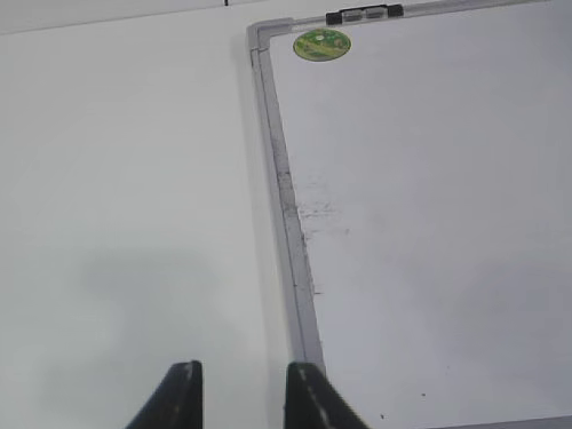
Input: Give the straight-line distance between the board at (439, 229) and the tool tip. (in meters) A rough figure will do.
Output: 0.31 meters.
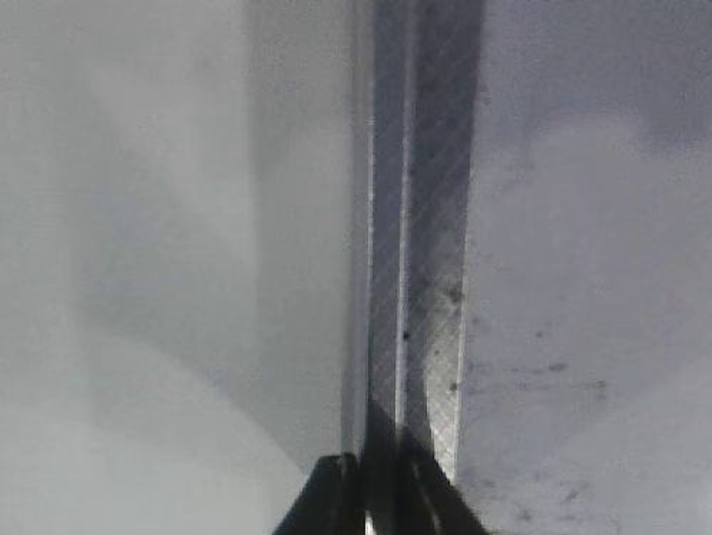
Input: Give the straight-line distance between the frame strip at (429, 287) and the tool tip. (in meters) A rough figure will do.
Output: 0.04 meters.
